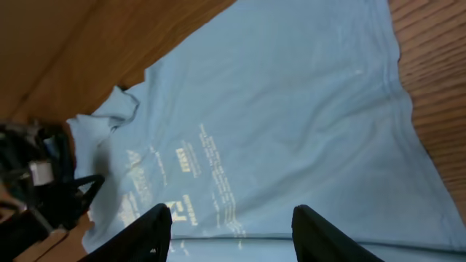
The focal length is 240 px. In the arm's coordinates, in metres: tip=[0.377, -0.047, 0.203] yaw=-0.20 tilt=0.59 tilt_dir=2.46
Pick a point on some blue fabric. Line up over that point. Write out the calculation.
Blue fabric: at (261, 127)
Going straight down, the gripper lands at: (324, 135)
Gap right in the image ≈ -0.081 m
Gap up in the image ≈ 0.001 m
Image right, in the arm's axes = (cos(yaw), sin(yaw)) = (cos(-0.20), sin(-0.20)) = (0.980, -0.199)
Image up, in the arm's axes = (-sin(yaw), cos(yaw)) = (0.199, 0.980)
Move = gap right × image right + gap up × image up = -0.081 × (0.980, -0.199) + 0.001 × (0.199, 0.980) = (-0.079, 0.017) m
Target = tip + move = (0.377, -0.047) + (-0.079, 0.017) = (0.298, -0.030) m
Length of the move = √((-0.079)² + 0.017²) = 0.081 m
Already lined up (within 0.02 m)? 0.081 ≥ 0.02, so no
